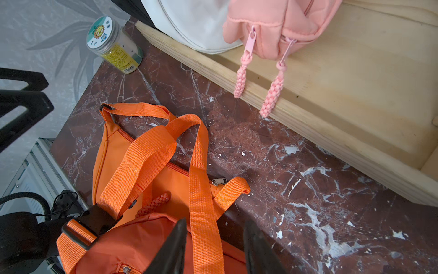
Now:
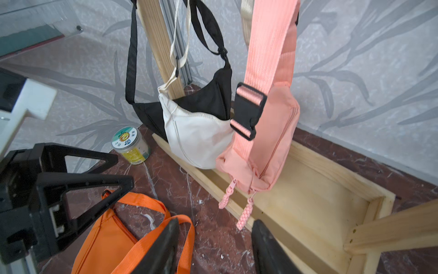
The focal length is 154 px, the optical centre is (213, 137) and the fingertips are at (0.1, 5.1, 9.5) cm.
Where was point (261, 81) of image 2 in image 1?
out of view
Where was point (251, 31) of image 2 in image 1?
out of view
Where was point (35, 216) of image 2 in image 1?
out of view
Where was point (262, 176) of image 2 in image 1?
[305, 14]
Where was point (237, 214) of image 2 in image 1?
[261, 99]
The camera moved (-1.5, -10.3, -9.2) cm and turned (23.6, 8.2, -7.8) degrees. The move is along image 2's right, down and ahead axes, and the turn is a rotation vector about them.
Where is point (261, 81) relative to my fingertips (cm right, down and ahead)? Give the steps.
Match in image 1: out of view, so can't triangulate
Estimated depth ≈ 17.9 cm
Right of the camera ≈ 5.5 cm
Down from the camera ≈ -6.2 cm
From the fingertips = (right, down, depth) - fingertips = (5.5, -6.2, 17.9) - (0.1, 5.1, 9.5) = (5.4, -11.3, 8.4) cm
Between the fingers? no
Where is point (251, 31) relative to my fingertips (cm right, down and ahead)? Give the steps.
Match in image 1: out of view, so can't triangulate
Estimated depth ≈ 16.1 cm
Right of the camera ≈ 4.0 cm
Down from the camera ≈ -10.4 cm
From the fingertips = (right, down, depth) - fingertips = (4.0, -10.4, 16.1) - (0.1, 5.1, 9.5) = (3.9, -15.5, 6.6) cm
Between the fingers? no
